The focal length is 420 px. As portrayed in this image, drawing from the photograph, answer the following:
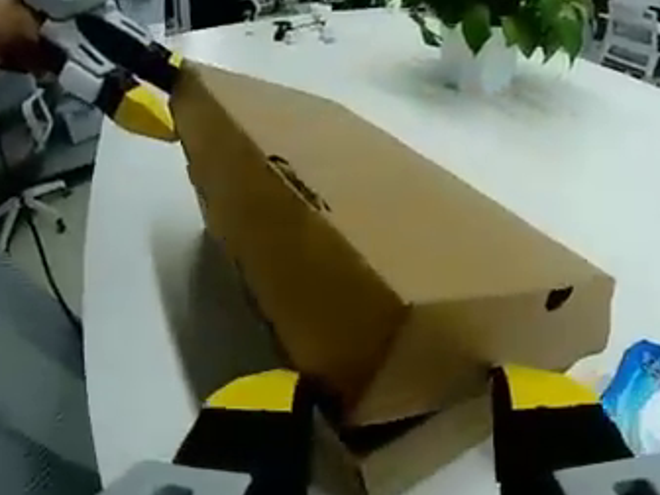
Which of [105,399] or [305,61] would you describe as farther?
[305,61]

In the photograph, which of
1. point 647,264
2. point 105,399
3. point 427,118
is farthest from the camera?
point 427,118

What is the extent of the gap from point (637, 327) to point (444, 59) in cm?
58.8

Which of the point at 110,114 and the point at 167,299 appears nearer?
the point at 110,114

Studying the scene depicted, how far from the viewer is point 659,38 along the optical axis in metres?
2.056

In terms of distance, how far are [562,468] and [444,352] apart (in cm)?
4.2

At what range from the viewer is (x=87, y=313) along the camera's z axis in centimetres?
30.3

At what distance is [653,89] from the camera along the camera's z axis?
720 mm

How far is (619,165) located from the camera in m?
0.433

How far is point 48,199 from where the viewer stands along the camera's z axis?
1.987 meters

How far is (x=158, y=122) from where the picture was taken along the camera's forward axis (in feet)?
0.821

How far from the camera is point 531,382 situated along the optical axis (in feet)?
0.306

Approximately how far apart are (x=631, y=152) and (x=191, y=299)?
0.579 metres

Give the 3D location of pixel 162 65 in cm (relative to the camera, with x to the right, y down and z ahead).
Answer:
(-14.4, -14.1, 29.7)

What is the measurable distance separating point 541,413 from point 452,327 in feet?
0.100

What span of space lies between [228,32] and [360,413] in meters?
1.508

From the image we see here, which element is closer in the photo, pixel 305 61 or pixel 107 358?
pixel 107 358

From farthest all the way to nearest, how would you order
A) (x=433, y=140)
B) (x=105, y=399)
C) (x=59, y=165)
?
(x=59, y=165) > (x=433, y=140) > (x=105, y=399)

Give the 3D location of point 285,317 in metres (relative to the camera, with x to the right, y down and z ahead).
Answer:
(-0.014, 0.021, 0.123)

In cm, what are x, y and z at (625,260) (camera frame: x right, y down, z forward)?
(26.1, 2.0, 30.3)

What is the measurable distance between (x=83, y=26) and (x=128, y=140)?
0.349 m

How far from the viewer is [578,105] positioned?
2.019 feet

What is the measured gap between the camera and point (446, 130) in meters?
0.531
